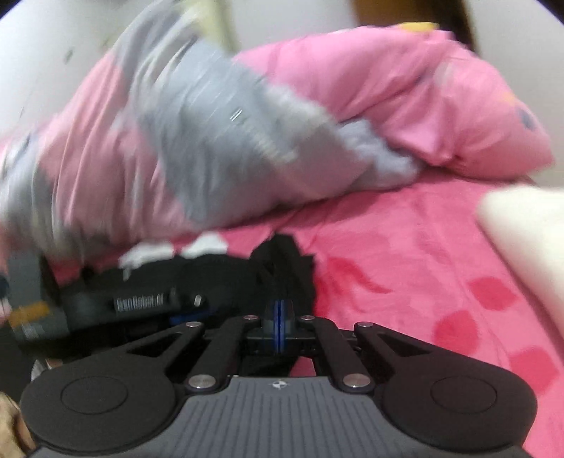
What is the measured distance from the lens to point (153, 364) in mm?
59

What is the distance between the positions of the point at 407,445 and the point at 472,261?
0.740 feet

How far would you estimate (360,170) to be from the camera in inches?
13.42

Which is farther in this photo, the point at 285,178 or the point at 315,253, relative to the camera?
the point at 285,178

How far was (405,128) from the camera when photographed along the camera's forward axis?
34.8 centimetres

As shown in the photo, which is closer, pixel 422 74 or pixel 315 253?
pixel 315 253

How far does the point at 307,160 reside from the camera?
297mm

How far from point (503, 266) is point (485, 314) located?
6.6 centimetres

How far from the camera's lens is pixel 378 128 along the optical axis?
1.212 feet

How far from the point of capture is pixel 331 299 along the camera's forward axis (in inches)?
8.32

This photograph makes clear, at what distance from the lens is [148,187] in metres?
0.338

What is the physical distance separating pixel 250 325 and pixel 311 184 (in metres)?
0.252

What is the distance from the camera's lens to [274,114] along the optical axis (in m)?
0.276

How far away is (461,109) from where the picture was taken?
0.290 metres

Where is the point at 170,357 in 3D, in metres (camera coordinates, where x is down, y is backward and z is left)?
(0.036, -0.064, 0.031)

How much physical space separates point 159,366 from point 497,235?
0.929 ft

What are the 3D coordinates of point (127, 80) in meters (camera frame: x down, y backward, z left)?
(-0.224, -0.305, 0.228)

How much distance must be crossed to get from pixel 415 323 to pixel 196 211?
0.295 m

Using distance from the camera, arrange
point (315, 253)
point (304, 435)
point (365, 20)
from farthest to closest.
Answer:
point (365, 20) > point (315, 253) > point (304, 435)

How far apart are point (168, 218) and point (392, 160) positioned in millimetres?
326

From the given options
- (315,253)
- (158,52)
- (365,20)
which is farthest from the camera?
(365,20)

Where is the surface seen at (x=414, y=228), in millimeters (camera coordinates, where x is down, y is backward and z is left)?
(-2, -267, -144)

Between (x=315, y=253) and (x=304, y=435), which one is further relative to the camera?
(x=315, y=253)
